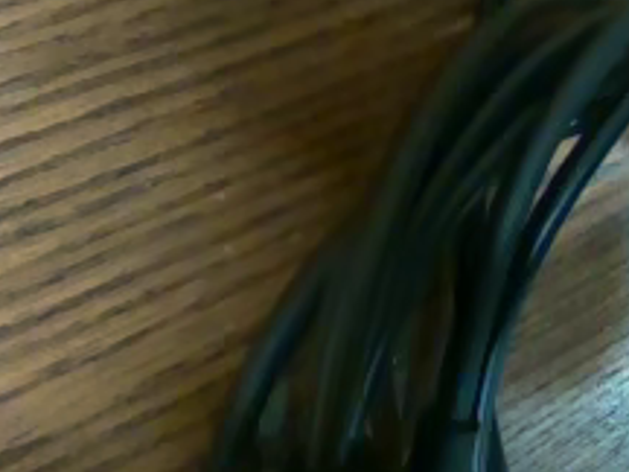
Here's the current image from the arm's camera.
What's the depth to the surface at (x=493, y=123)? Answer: Close to 10.1 centimeters.
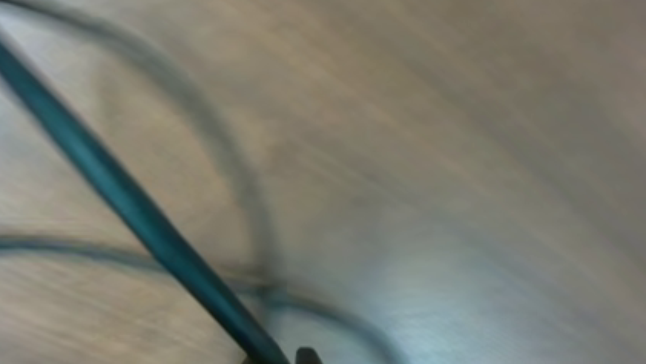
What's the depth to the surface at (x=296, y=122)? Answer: Close to 18.0 centimeters.
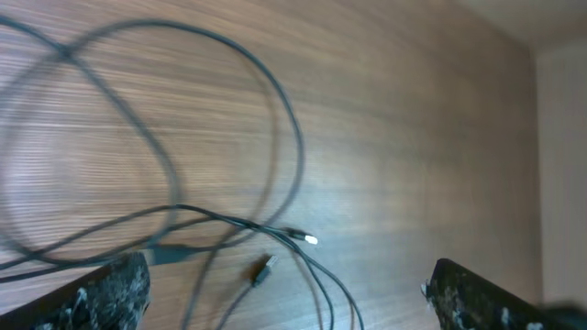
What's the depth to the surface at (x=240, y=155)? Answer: Close to 28.4 centimeters.
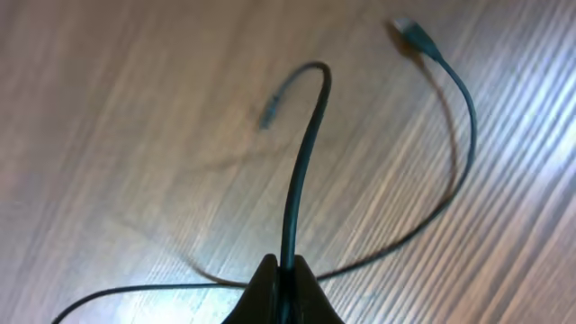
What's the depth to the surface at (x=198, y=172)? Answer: Close to 26.7 centimeters.
